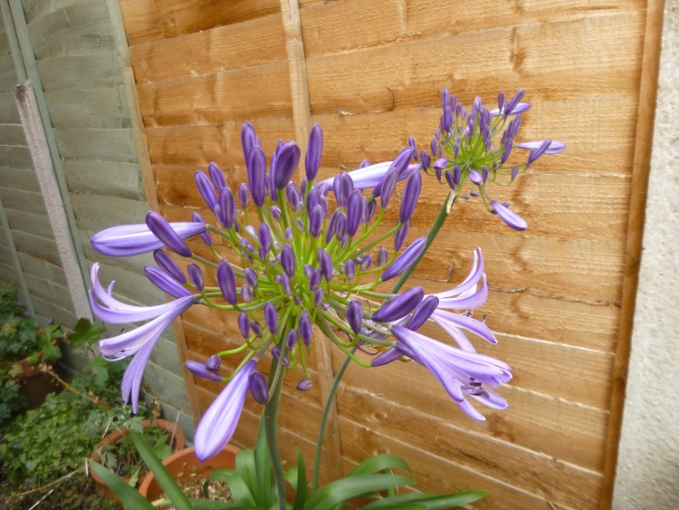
1. Could you tell me how long the purple flower seen at (x=132, y=337) is in the real world?
1: 0.071 m 2: 0.101 m 3: 0.144 m 4: 0.049 m
1
2. Find the distance between the trumpet-shaped purple petal seen at (x=454, y=367) and the camera.
1: 0.426 m 2: 0.657 m 3: 1.013 m 4: 0.277 m
4
3. Kindly provide the distance between the agapanthus flower head seen at (x=303, y=274) and the trumpet-shaped purple petal seen at (x=454, y=367).
1: 0.052 m 2: 0.080 m
2
4. How far away does the purple flower seen at (x=132, y=337) sit from the point where this was shot?
1: 0.306 m 2: 0.159 m
1
